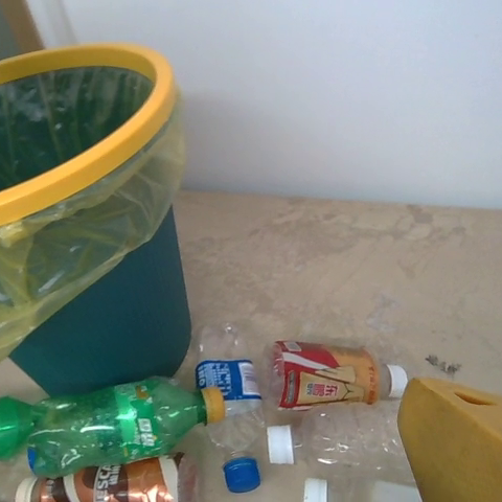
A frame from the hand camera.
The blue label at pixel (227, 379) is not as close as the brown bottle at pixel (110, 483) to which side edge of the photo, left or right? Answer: left
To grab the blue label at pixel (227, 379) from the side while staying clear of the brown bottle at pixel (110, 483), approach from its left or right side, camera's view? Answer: right
